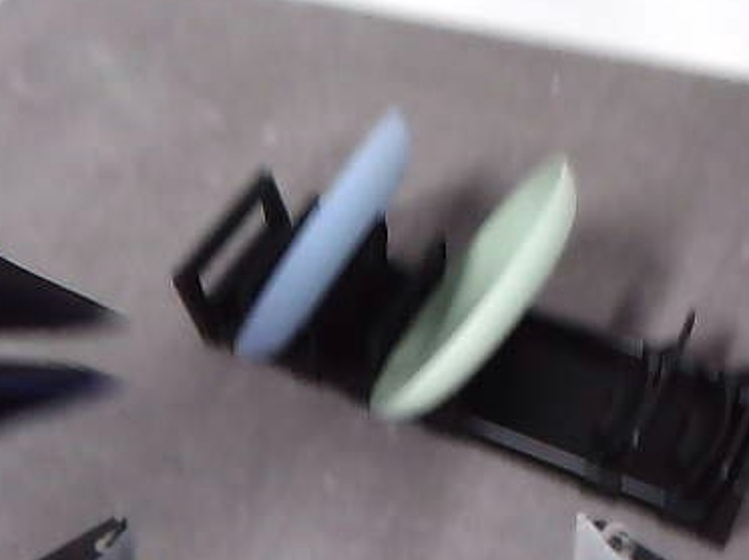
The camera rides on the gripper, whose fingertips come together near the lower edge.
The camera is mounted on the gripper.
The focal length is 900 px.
What's the depth of the pale green plate at column 432, row 366 in this frame?

The camera is 19.6 inches from the pale green plate at column 432, row 366.

Need the left-right offset of the pale green plate at column 432, row 366 wrt the fingertips.

Should be 1.4 inches to the right.

